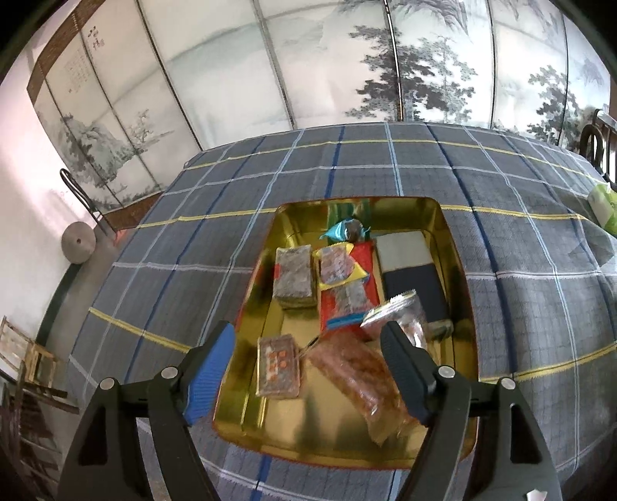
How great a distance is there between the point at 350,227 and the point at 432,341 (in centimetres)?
13.8

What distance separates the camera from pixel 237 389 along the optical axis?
165mm

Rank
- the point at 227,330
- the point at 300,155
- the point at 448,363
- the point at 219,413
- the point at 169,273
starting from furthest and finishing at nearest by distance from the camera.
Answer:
the point at 300,155, the point at 169,273, the point at 448,363, the point at 219,413, the point at 227,330

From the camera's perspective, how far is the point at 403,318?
15.7cm

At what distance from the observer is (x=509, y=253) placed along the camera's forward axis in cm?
20.5

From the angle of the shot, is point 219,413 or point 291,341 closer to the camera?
point 219,413

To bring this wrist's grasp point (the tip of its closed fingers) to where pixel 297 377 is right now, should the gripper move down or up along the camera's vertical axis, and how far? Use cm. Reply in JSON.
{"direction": "down", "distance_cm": 5.6}

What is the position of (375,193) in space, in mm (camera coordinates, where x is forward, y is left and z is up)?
(316, -96, 97)

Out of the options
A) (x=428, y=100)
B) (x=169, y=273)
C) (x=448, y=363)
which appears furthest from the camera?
(x=428, y=100)

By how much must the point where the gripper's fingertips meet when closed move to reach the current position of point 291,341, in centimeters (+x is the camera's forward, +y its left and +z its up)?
(5.6, 1.3, -3.0)

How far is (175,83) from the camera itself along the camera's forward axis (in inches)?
29.55

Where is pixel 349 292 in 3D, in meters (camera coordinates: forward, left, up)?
(0.187, -0.033, -0.025)

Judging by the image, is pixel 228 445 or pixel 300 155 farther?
pixel 300 155

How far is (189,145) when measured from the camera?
1.048 meters

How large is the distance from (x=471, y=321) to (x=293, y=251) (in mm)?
176

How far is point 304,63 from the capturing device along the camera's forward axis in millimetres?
718

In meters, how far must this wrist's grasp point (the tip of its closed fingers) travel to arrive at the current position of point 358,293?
0.069

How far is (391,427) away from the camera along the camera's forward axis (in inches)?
5.23

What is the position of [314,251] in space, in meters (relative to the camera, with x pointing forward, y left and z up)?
(0.247, -0.007, 0.011)

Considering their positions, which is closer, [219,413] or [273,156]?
[219,413]

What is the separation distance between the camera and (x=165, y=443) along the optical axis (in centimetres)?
4.0

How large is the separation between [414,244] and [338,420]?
7.09 inches

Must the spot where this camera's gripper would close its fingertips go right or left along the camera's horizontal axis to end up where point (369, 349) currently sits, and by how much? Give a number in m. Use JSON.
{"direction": "right", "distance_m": 0.048}

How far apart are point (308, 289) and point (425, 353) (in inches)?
5.47

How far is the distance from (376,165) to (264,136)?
361 mm

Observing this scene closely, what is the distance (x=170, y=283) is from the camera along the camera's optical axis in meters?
0.296

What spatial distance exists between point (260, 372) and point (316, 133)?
52.4 centimetres
